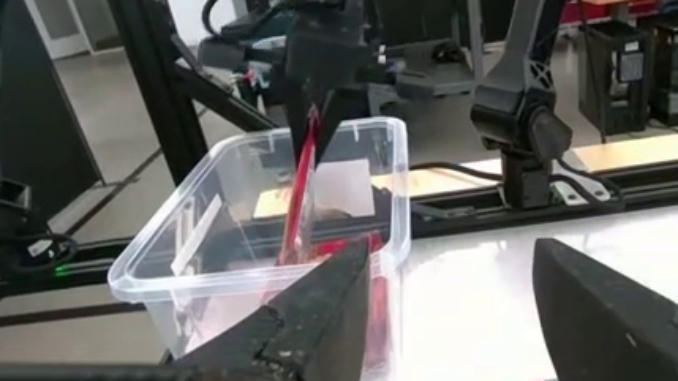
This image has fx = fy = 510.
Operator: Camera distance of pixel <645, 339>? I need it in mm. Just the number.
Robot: 61
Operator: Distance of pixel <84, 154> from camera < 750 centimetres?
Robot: yes
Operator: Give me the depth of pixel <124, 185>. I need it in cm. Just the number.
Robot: 313.3
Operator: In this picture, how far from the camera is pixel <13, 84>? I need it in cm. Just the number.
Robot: 271.4
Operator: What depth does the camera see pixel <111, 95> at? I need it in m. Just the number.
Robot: 4.091
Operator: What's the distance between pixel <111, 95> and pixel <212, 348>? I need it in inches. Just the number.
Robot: 174.6
